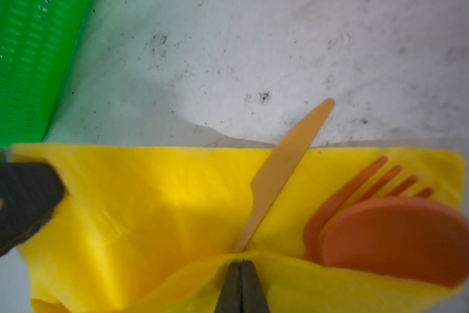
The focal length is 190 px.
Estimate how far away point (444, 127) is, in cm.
7.0
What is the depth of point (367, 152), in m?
0.078
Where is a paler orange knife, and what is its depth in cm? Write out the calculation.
Position in the image: (268, 183)
Edges: (264, 163), (288, 178)
Apparent span = sqrt((288 - 264)**2 + (178 - 163)**2) = 28 px
Physical span ~ 1.4 cm
Depth = focal length * physical span / apparent span = 190 * 1.4 / 28 = 9.5 cm
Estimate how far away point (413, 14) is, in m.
0.076
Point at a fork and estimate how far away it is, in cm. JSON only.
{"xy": [330, 207], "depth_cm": 8.1}
